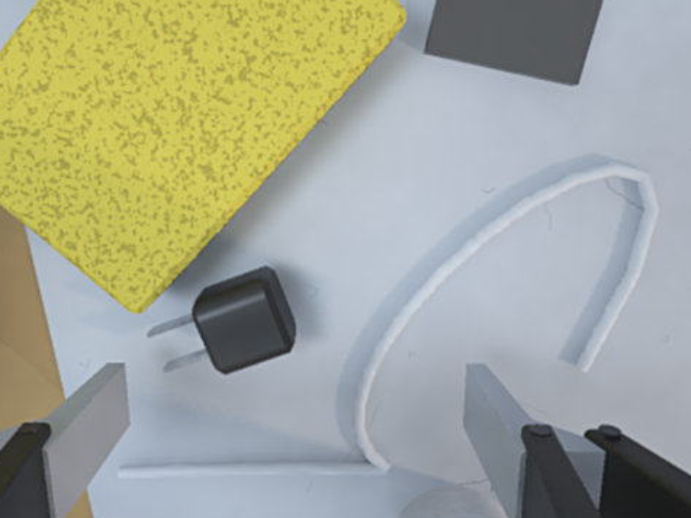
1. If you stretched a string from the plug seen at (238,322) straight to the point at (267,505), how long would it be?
84 millimetres
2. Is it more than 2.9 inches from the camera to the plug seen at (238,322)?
yep
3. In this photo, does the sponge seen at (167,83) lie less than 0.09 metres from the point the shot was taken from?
nope
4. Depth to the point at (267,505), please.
199 millimetres
